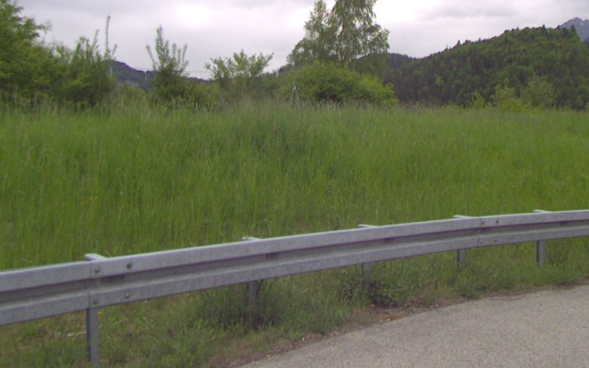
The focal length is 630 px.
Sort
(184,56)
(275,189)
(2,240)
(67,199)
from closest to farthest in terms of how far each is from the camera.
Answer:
(2,240) → (67,199) → (275,189) → (184,56)

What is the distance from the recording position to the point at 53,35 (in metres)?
16.8

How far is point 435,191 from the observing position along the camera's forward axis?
394 inches

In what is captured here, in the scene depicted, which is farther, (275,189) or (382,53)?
(382,53)

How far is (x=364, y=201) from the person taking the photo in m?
9.05

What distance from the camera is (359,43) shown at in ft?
142

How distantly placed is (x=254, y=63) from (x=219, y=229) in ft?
40.6

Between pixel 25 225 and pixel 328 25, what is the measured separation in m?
42.0

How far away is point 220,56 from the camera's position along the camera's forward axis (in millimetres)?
18524

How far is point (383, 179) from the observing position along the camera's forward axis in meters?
9.82

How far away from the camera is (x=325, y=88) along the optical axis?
76.8ft

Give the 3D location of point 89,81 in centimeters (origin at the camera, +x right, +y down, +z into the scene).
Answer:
(-484, -231, 1477)

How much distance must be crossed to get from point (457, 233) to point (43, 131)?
5447mm

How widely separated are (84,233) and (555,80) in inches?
1563

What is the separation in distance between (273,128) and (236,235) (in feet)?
9.50

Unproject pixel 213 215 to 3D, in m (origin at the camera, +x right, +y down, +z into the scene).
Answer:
(-0.98, 0.36, 7.65)

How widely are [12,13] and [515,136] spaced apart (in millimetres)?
12774

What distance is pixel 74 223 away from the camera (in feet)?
22.2

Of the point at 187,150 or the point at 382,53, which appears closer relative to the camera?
the point at 187,150

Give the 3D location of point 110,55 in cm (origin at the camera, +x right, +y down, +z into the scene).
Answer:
(-445, -297, 1507)

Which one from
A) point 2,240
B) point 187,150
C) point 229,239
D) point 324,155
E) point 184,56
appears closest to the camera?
point 2,240

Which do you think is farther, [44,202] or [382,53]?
[382,53]

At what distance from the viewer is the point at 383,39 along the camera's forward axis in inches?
1730
